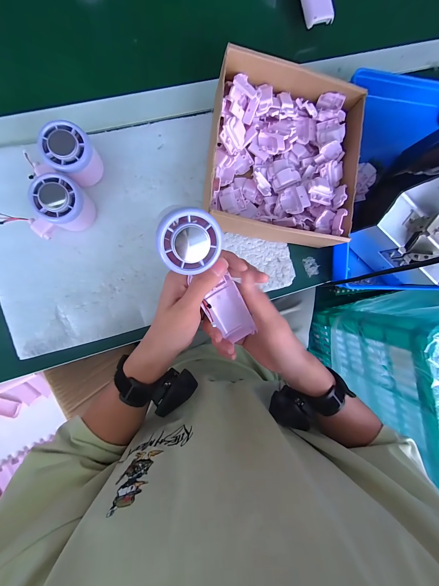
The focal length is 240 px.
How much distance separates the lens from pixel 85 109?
0.337 metres

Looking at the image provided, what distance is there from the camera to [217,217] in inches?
10.87

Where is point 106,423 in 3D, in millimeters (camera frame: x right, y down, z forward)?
(-142, 165, 298)

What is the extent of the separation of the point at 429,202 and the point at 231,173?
25.3cm

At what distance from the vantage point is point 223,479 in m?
0.204

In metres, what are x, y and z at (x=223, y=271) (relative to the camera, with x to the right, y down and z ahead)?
(0.003, -0.020, 0.224)

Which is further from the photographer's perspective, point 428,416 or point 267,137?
point 428,416

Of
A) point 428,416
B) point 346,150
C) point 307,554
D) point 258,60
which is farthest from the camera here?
point 428,416

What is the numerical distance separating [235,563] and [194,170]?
401 mm

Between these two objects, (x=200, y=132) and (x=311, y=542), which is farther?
(x=200, y=132)

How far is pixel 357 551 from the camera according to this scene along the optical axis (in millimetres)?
160

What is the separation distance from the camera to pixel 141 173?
0.335 meters

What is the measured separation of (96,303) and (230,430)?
0.241 metres

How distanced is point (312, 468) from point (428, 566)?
0.086 metres

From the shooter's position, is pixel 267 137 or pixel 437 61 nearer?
pixel 267 137

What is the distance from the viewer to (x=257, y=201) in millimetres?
342

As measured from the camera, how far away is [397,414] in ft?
1.473

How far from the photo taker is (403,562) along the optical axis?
0.160 metres

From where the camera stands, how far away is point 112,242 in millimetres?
333

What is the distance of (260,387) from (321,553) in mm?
203

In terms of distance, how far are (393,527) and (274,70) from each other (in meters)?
0.488

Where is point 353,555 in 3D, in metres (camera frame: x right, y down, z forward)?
(0.088, 0.174, 0.157)

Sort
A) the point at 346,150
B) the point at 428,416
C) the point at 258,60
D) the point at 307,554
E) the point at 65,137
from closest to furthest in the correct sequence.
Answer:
1. the point at 307,554
2. the point at 65,137
3. the point at 258,60
4. the point at 346,150
5. the point at 428,416
